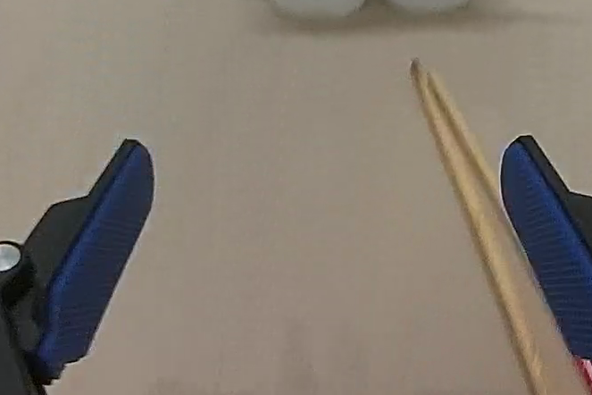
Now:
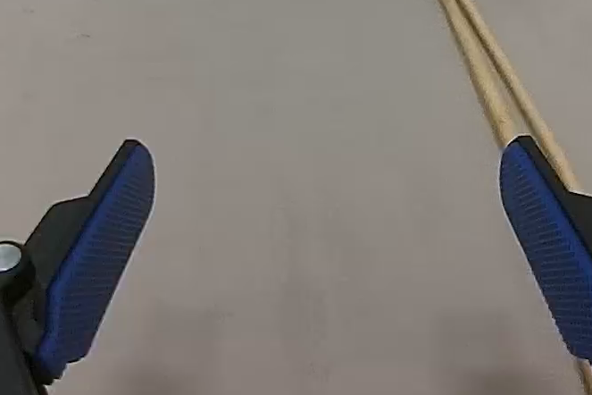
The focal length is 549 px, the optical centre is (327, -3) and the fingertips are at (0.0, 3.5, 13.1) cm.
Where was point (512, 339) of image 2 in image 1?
out of view
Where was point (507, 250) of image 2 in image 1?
[484, 332]
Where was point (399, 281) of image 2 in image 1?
[383, 366]
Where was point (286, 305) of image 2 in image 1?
[279, 384]
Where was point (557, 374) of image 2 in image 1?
out of view
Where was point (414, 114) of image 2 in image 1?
[397, 215]
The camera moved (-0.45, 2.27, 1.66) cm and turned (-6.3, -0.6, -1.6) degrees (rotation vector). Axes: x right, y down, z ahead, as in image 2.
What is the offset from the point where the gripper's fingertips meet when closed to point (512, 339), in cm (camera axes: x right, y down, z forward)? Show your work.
In image 1: out of view, so can't triangulate
Depth: about 13.4 cm
Right of the camera: about 5.6 cm
Down from the camera: about 10.2 cm
From the fingertips = (right, down, depth) - fingertips = (5.6, 10.2, 13.4) - (0.0, 3.5, 13.1) = (5.6, 6.7, 0.3) cm
Between the fingers? no
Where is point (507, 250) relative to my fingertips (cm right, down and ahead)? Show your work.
In image 1: (484, 332)
Lens distortion: too large to triangulate
Depth: about 16.0 cm
Right of the camera: about 5.9 cm
Down from the camera: about 8.3 cm
From the fingertips = (right, down, depth) - fingertips = (5.9, 8.3, 16.0) - (0.0, 3.5, 13.1) = (5.9, 4.8, 2.9) cm
Between the fingers? no
